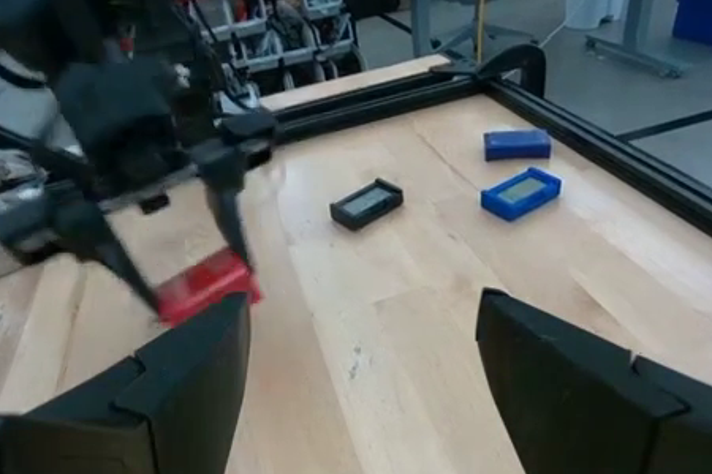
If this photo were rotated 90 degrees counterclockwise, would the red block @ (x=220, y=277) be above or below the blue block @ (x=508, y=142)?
below
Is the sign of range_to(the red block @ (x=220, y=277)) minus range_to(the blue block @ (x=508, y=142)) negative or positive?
negative
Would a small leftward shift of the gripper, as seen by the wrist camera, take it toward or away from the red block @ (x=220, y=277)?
toward
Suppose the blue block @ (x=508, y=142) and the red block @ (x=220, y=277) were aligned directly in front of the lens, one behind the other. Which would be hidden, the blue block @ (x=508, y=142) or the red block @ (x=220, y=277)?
the blue block
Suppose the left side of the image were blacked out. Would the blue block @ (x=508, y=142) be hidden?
no
